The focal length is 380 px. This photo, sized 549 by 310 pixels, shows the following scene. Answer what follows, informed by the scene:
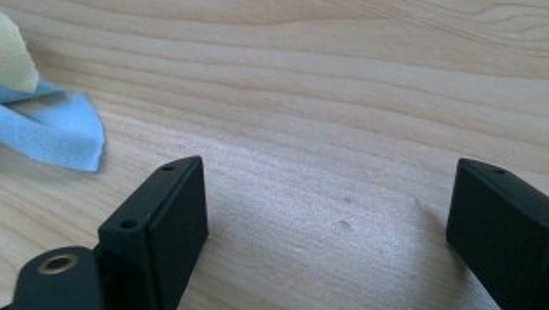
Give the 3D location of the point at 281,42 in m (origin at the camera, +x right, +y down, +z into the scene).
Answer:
(0.003, -0.041, 0.141)

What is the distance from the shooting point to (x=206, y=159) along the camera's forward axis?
0.383ft

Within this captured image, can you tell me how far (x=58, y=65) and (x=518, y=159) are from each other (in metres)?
0.157

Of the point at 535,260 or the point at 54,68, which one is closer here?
the point at 535,260

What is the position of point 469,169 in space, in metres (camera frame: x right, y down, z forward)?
(0.042, 0.003, 0.078)

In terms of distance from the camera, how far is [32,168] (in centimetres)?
11.9

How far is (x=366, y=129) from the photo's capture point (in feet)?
0.392

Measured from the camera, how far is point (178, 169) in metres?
0.086

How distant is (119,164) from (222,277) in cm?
4.8

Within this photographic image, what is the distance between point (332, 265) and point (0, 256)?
0.089 meters

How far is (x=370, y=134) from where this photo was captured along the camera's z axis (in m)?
0.118

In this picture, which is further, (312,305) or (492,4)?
(492,4)

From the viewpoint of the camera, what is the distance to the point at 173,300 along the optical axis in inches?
2.86

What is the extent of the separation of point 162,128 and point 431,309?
0.094 metres

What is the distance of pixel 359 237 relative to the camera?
3.99 inches

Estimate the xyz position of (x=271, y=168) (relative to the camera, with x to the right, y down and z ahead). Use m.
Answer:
(-0.001, 0.004, 0.114)

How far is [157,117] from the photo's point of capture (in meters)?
0.126

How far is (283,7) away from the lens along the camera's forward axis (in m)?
0.150

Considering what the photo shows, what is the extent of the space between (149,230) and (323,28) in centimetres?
10.7

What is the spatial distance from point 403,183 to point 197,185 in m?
0.059

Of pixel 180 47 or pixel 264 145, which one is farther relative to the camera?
pixel 180 47

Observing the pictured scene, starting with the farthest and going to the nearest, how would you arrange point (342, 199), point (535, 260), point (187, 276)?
1. point (342, 199)
2. point (187, 276)
3. point (535, 260)

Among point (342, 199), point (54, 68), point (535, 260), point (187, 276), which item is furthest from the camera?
point (54, 68)
